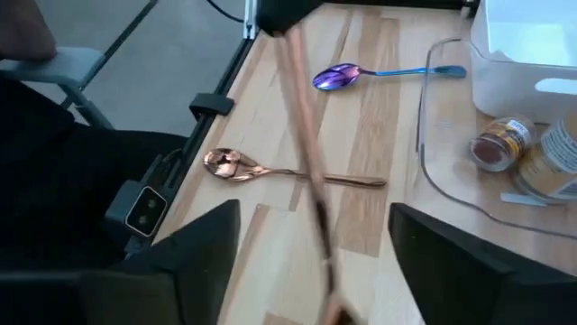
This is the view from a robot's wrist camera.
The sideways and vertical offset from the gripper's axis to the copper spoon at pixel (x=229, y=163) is 79 mm to the left and 61 mm down.
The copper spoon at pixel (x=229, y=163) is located 240 mm from the end effector's fingertips.
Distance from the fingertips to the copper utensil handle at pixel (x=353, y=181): 224 mm.
